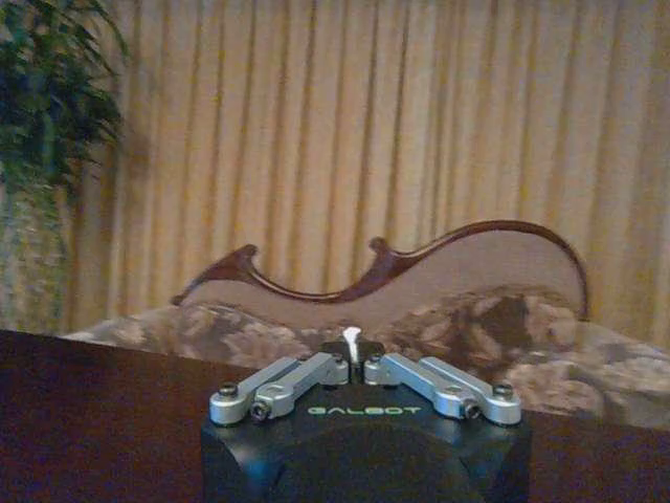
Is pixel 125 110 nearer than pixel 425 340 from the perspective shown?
No

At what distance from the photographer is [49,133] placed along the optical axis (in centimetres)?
169.0

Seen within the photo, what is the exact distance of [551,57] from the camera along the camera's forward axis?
2.017 meters

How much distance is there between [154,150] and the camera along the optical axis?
241.5 cm

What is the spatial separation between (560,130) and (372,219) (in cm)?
103.2

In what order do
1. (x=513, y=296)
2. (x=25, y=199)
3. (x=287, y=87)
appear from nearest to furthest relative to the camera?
(x=513, y=296)
(x=25, y=199)
(x=287, y=87)

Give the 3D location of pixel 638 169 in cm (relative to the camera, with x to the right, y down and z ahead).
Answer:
(148.5, -41.2, 196.4)

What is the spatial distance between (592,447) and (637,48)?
2280mm

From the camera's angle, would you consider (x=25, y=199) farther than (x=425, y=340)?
Yes

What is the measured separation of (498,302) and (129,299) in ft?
7.013

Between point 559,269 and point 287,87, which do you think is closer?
point 559,269

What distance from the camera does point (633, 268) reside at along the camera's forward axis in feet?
6.558

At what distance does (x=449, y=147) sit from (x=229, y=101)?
124.6cm

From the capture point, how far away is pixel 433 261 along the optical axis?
5.348 ft

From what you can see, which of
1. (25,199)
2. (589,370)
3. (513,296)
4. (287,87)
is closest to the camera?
(589,370)

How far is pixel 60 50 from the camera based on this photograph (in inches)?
72.56

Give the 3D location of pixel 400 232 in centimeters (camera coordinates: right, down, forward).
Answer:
(36.3, -11.7, 214.4)

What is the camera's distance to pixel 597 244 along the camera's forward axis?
2.010 meters

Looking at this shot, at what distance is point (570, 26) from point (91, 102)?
2292mm

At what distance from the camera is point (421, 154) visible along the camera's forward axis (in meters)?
2.089

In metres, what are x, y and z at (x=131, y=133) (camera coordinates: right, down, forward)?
(-1.191, -0.721, 2.429)

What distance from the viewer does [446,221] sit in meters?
2.147

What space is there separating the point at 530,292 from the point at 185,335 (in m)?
1.207
